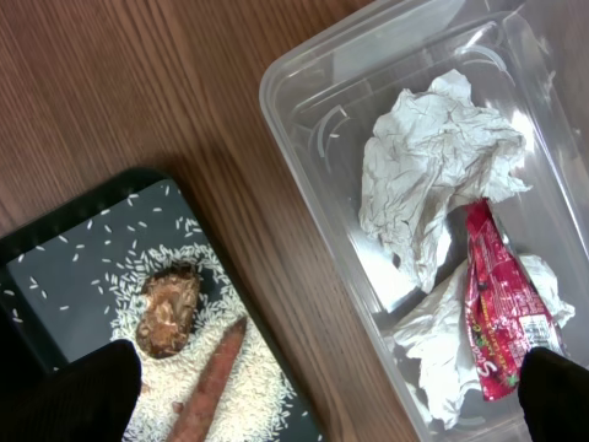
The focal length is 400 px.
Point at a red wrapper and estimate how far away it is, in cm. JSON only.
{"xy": [511, 325], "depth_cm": 27.2}
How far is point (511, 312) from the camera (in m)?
0.271
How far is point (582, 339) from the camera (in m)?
0.318
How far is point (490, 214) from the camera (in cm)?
25.8
